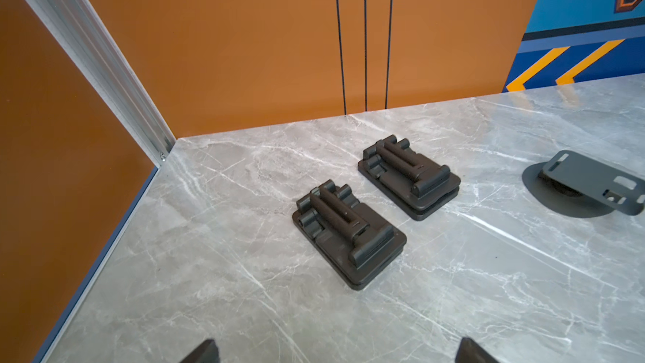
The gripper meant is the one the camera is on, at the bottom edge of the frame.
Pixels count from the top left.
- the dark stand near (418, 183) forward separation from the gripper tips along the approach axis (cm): 18.2
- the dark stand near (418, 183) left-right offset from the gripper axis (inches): right: 3.3
